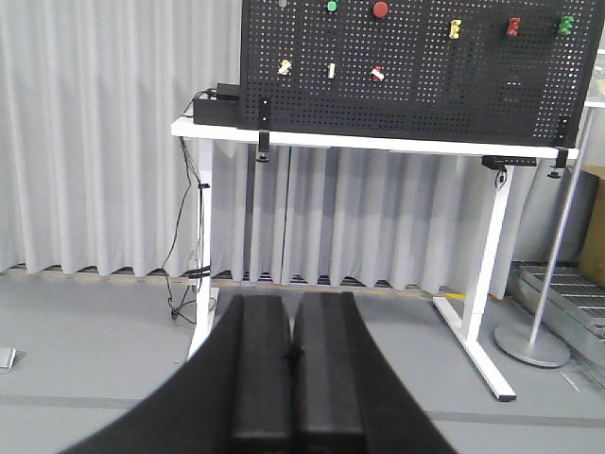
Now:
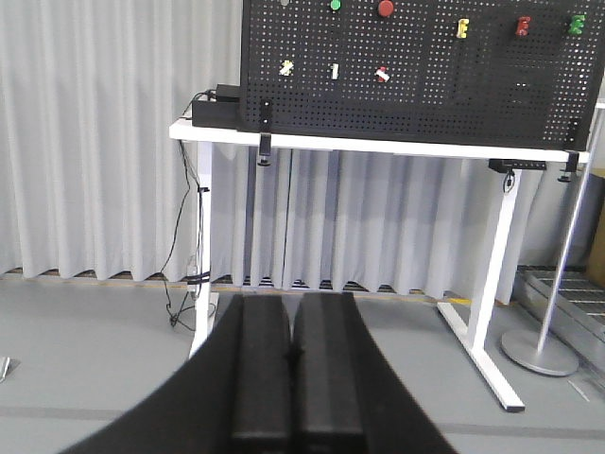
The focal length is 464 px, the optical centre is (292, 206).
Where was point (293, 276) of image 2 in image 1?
[291, 271]
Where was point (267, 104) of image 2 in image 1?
[265, 102]
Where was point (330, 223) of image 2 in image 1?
[328, 220]
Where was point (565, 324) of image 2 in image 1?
[557, 318]
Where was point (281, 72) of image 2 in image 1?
[279, 71]
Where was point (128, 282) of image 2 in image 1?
[129, 277]
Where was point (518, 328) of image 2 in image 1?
[511, 322]
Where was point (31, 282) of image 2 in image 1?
[35, 277]
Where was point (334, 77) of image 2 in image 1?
[330, 76]
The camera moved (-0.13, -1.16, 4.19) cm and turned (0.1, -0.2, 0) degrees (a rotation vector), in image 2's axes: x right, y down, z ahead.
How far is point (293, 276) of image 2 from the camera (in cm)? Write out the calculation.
In image 1: (291, 271)
Lens distortion: small
With the camera's turn undone = (291, 271) rotated by (-0.1, 0.2, 0) degrees = (293, 272)
Shift in y = 272 − 276 = -4 px, too small to triangulate
Estimated depth ≈ 216.6 cm
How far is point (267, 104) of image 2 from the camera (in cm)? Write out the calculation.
In image 1: (265, 102)
Lens distortion: small
With the camera's turn undone = (265, 102) rotated by (-0.1, 0.2, 0) degrees = (267, 103)
Shift in y = 103 − 104 = -1 px, too small to triangulate
Estimated depth ≈ 123.5 cm
